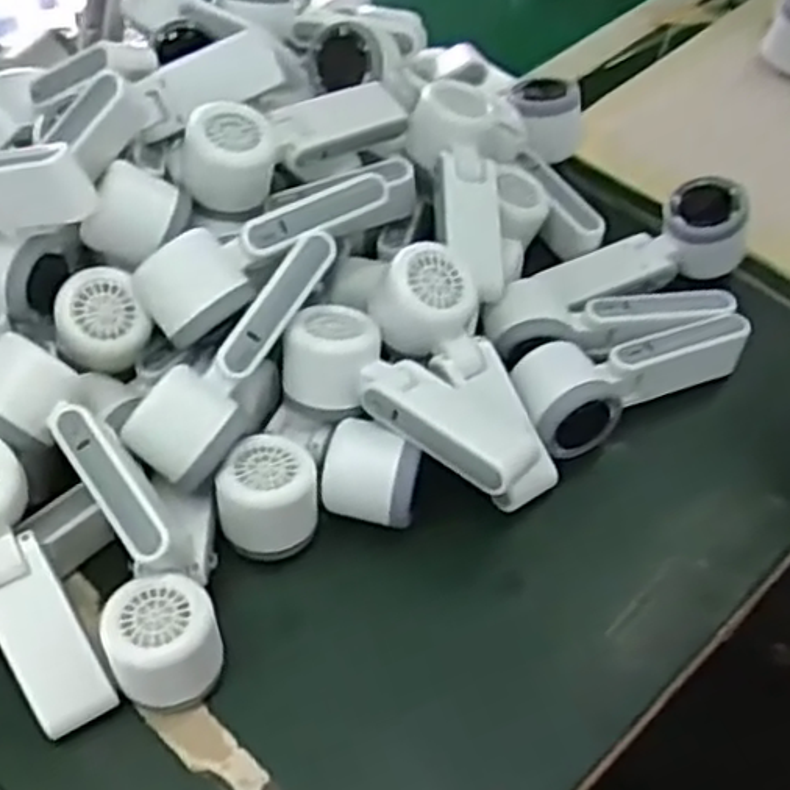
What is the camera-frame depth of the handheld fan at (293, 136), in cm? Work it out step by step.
Edge pixels: (179, 158), (405, 129)
Real size parallel to the image plane ≈ 15.1 cm
Size in pixels = √((405 - 179)² + (158 - 129)²) = 228 px
Focal length ≈ 980 px
Distance from the camera = focal length · real size / size in pixels = 980 · 15.1 / 228 = 64.9 cm
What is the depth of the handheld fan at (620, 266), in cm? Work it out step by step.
Edge pixels: (497, 350), (749, 204)
Real size parallel to the image plane ≈ 20.3 cm
Size in pixels = √((749 - 497)² + (350 - 204)²) = 291 px
Distance from the camera = focal length · real size / size in pixels = 980 · 20.3 / 291 = 68.4 cm
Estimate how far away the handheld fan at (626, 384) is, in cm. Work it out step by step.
Edge pixels: (535, 430), (744, 316)
Real size parallel to the image plane ≈ 15.3 cm
Size in pixels = √((744 - 535)² + (430 - 316)²) = 238 px
Distance from the camera = focal length · real size / size in pixels = 980 · 15.3 / 238 = 63.0 cm
